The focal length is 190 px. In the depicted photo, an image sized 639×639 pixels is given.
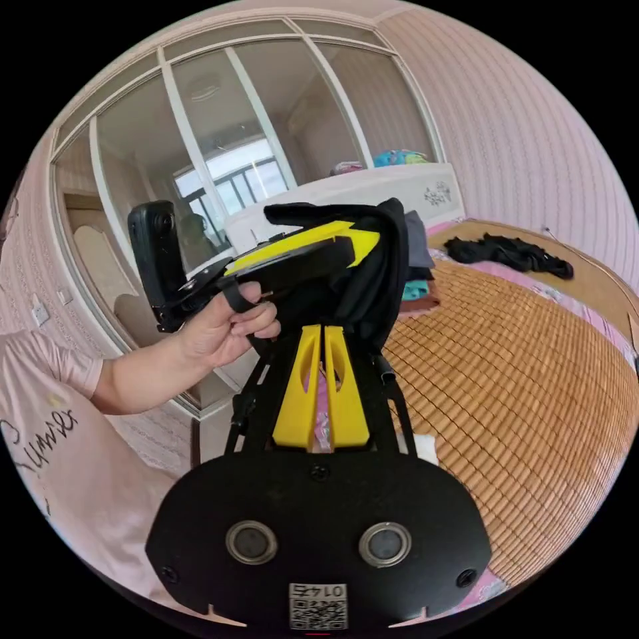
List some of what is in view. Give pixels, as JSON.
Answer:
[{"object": "woven mat", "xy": [519, 399]}, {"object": "loose black garment", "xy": [509, 253]}]

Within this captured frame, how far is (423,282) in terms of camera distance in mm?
507
